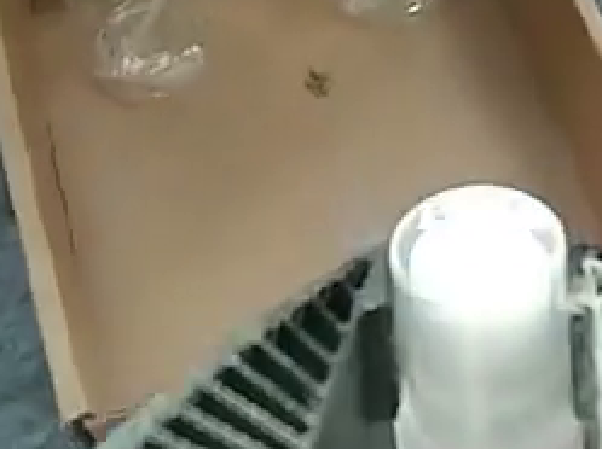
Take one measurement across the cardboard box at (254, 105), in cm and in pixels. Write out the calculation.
Actual size: about 19.0 cm
Endpoints: (8, 174), (598, 11)
Size in pixels = sqrt((598 - 8)^2 + (174 - 11)^2) = 612 px
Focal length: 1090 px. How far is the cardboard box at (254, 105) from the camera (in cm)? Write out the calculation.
Distance from the camera = focal length * actual size / size in pixels = 1090 * 19.0 / 612 = 33.8 cm
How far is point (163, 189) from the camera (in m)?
0.375
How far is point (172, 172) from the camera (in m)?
0.379
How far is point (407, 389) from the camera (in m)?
0.129
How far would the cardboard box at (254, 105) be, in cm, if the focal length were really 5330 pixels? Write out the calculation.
Distance from the camera = focal length * actual size / size in pixels = 5330 * 19.0 / 612 = 165.5 cm
